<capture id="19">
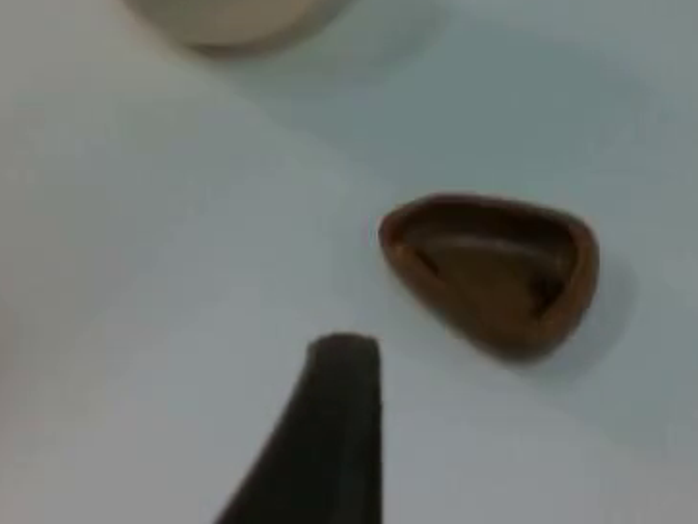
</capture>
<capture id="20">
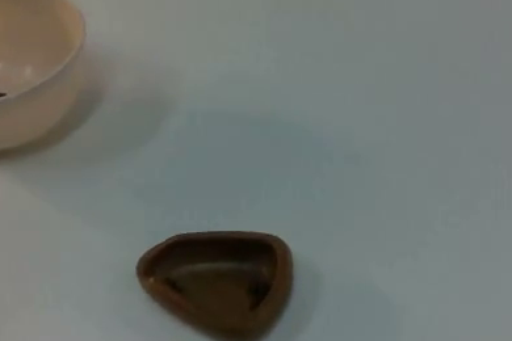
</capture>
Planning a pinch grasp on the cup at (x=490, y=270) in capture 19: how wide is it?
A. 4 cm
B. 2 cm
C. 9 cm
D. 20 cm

C.

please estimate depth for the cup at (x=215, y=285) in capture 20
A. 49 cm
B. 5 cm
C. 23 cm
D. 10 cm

A.

